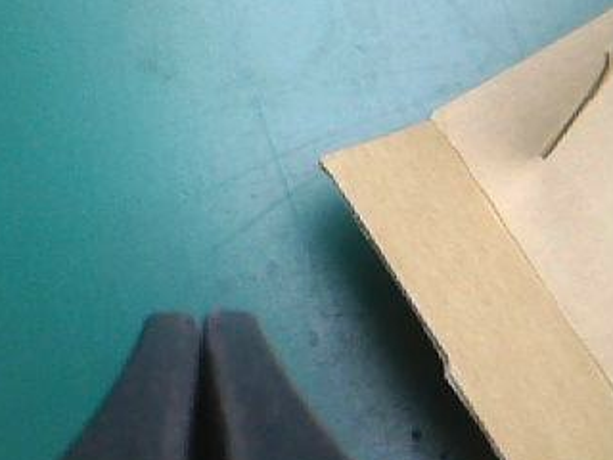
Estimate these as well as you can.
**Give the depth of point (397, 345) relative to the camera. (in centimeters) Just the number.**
32.2

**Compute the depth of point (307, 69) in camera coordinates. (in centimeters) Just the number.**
32.8

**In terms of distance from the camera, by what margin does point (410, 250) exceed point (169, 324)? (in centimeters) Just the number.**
16.3

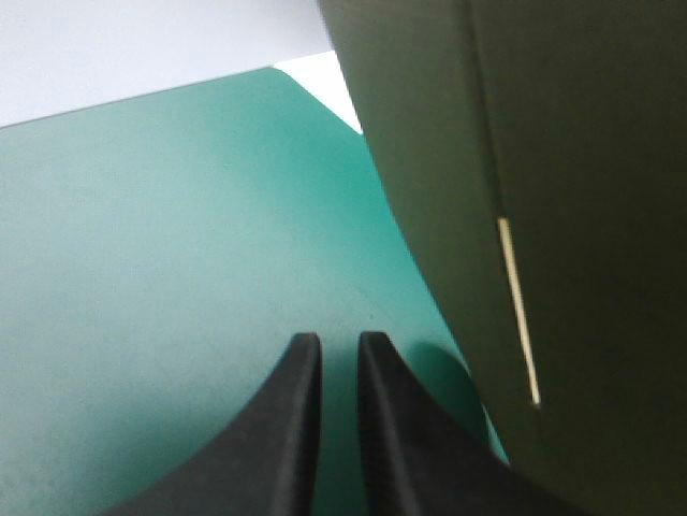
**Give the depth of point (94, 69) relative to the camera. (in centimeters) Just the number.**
67.1

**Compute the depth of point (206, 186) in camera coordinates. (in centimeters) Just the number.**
60.9

